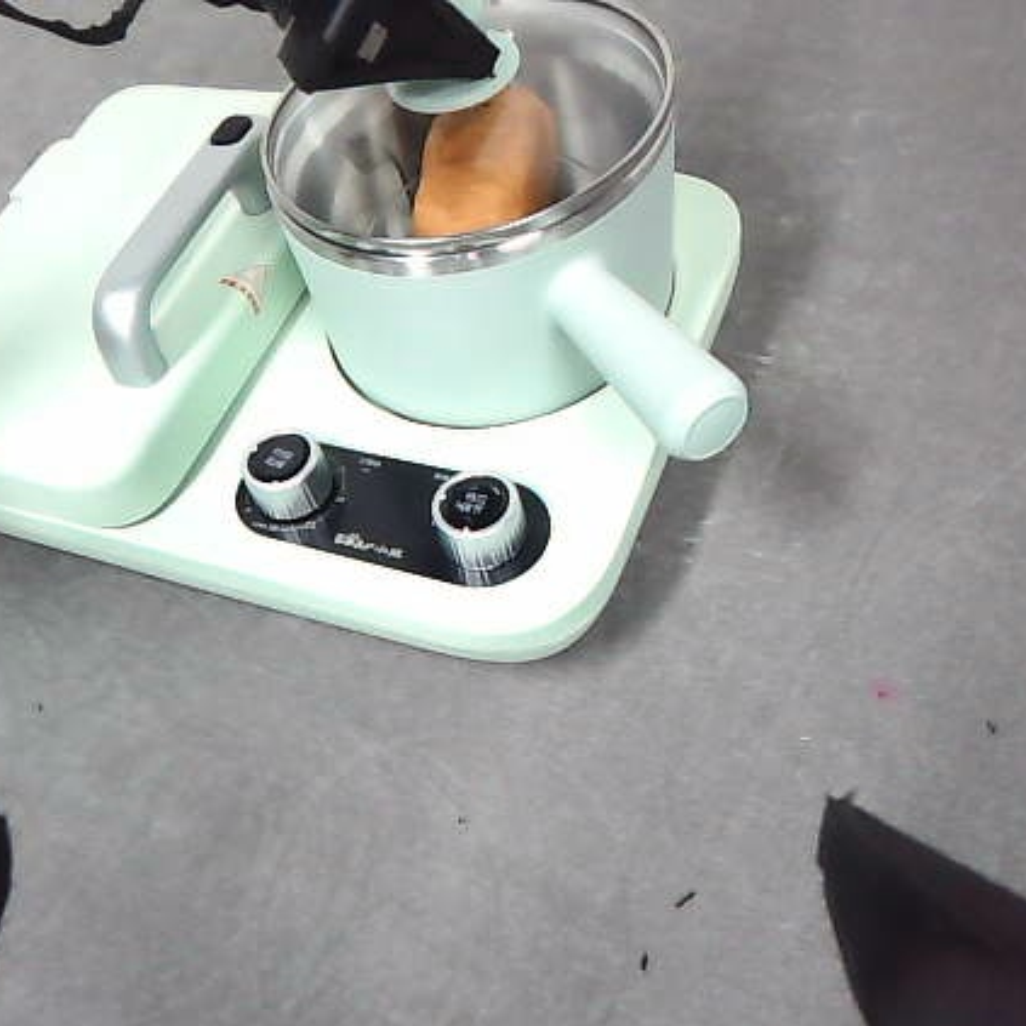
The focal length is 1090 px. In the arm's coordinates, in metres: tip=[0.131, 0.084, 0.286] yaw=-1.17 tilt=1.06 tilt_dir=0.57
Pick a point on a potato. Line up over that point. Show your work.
Potato: at (486, 161)
Spot straight below the gripper: below the image
Offset right in the image ≈ -0.008 m
Offset up in the image ≈ 0.326 m
Image right, in the arm's axes = (cos(yaw), sin(yaw)) = (cos(-1.17), sin(-1.17)) = (0.390, -0.921)
Image up, in the arm's axes = (-sin(yaw), cos(yaw)) = (0.921, 0.390)
Move = offset right × image right + offset up × image up = -0.008 × (0.390, -0.921) + 0.326 × (0.921, 0.390) = (0.297, 0.135) m
New position = tip + move = (0.131, 0.084) + (0.297, 0.135) = (0.428, 0.219) m
Distance to move = √(0.297² + 0.135²) = 0.326 m
Already lined up (within 0.02 m)? 0.326 ≥ 0.02, so no
